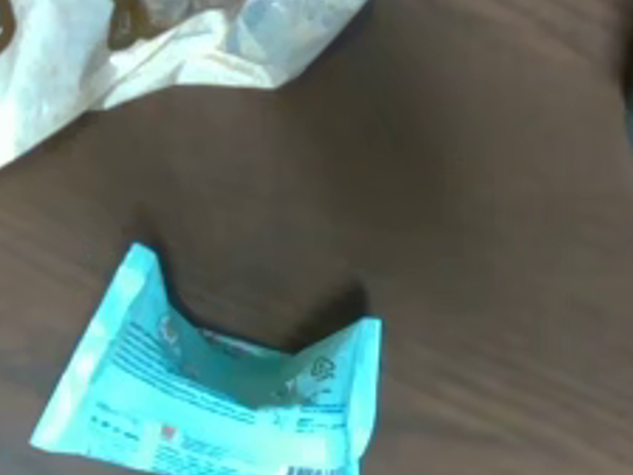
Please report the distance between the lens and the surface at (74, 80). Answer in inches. 14.2 inches
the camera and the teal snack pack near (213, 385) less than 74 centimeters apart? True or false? True
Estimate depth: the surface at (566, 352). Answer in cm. 40.3 centimeters
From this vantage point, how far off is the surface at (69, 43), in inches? 13.9 inches
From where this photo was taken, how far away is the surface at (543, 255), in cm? 41.4 centimeters
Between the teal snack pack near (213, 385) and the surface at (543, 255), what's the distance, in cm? 16.7 centimeters
